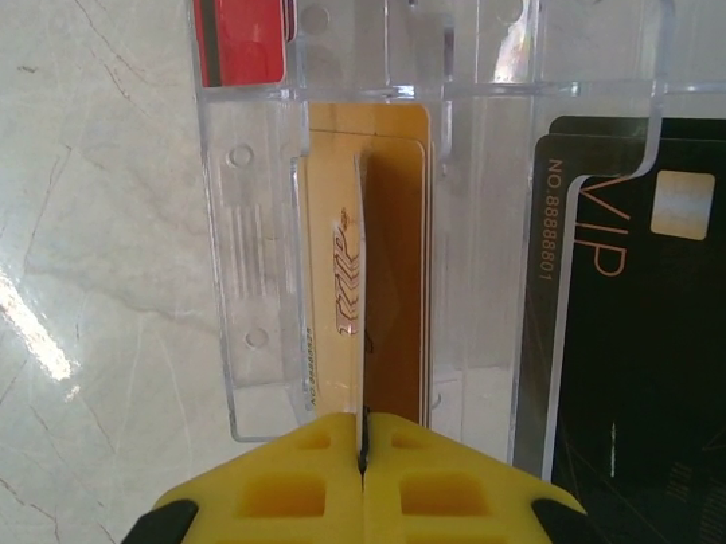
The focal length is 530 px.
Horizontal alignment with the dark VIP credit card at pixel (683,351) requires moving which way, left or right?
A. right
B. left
A. right
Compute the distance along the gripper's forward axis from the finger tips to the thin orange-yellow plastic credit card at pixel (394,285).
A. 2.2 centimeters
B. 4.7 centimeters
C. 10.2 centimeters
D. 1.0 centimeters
A. 2.2 centimeters
